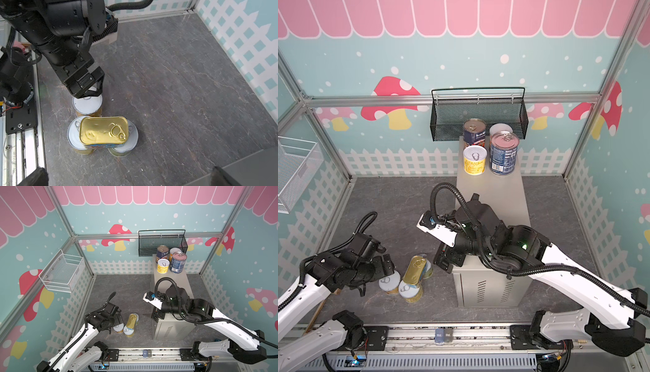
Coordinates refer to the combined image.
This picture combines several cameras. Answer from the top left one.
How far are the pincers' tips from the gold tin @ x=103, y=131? 25.9 centimeters
